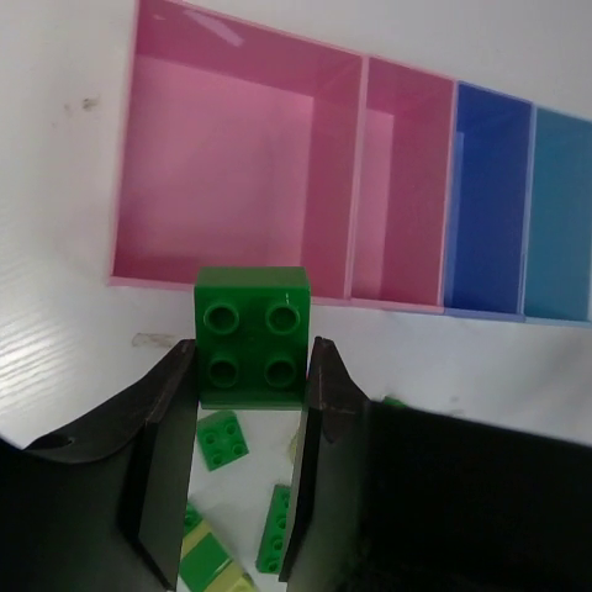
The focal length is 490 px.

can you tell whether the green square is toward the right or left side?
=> Left
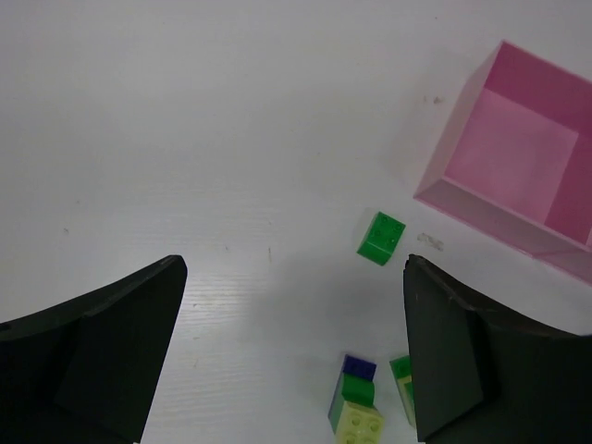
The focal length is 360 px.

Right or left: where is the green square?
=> Right
